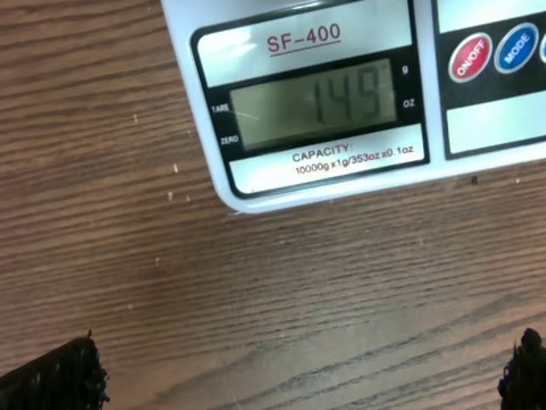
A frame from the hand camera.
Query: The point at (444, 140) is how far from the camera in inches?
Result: ~5.5in
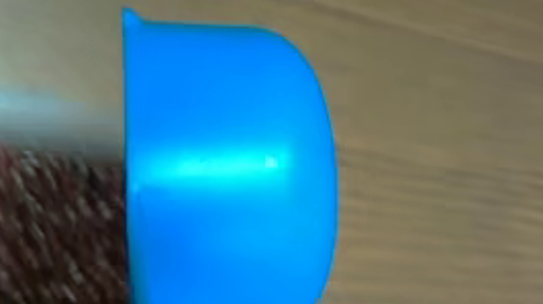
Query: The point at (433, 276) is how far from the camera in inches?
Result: ~16.9in
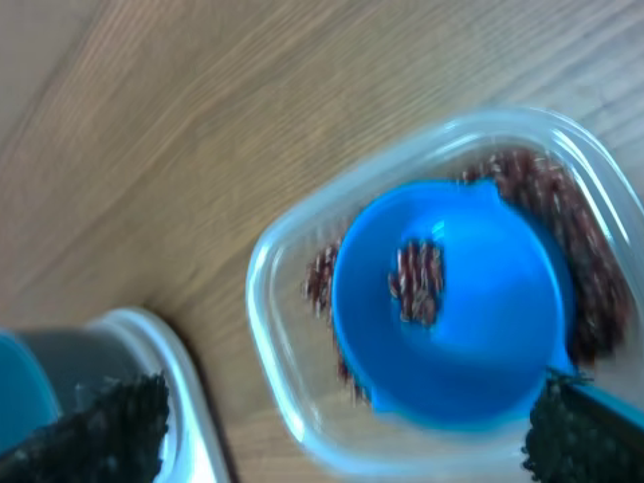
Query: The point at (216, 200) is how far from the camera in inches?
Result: ~12.7in
